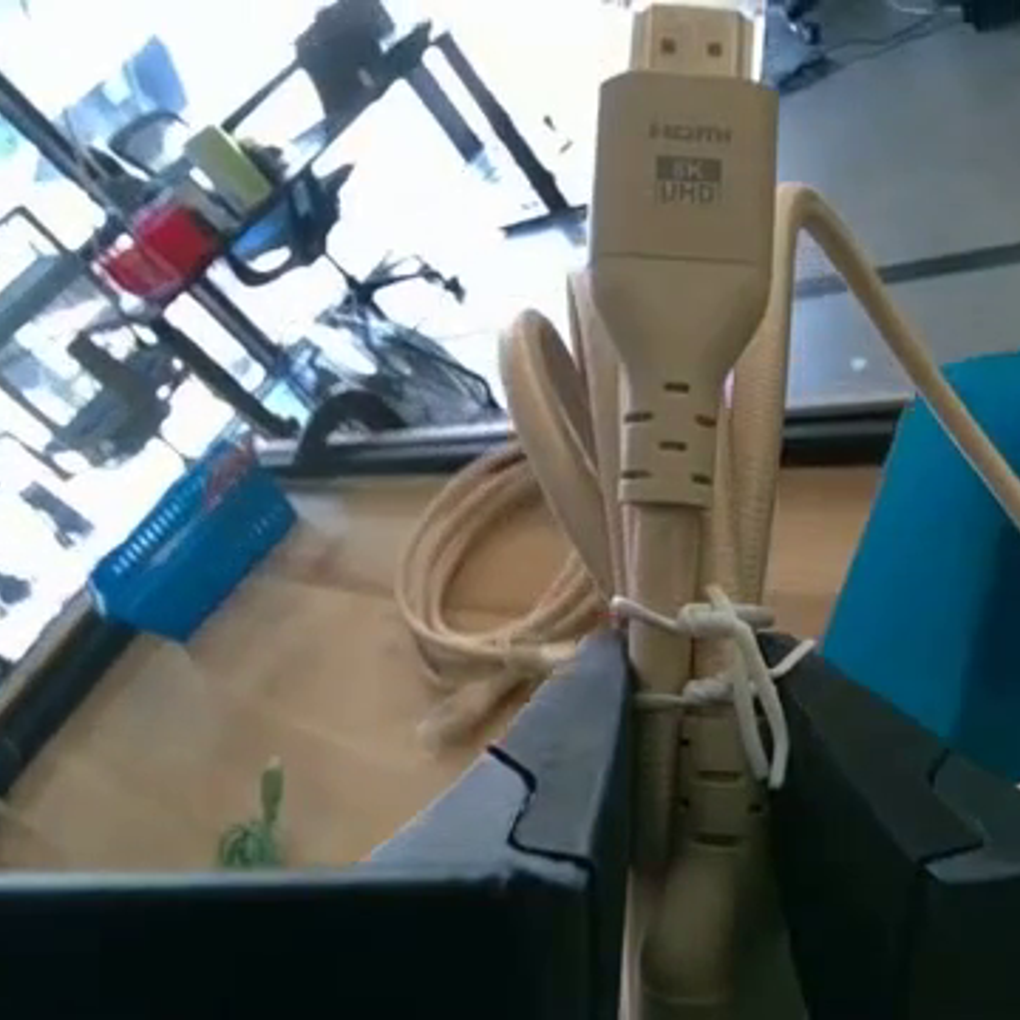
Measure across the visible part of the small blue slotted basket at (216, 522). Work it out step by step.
Actual size ≈ 14.0 cm
Edge pixels: (124, 621), (265, 474)
Size in the image = √((265 - 124)² + (621 - 474)²) = 204 px
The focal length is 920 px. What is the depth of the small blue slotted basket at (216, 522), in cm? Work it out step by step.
Distance from the camera = focal length · actual size / size in the image = 920 · 14.0 / 204 = 63.1 cm
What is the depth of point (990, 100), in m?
2.28
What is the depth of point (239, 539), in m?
0.68
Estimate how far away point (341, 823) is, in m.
0.43
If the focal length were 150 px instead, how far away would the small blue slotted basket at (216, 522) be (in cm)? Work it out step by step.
Distance from the camera = focal length · actual size / size in the image = 150 · 14.0 / 204 = 10.3 cm
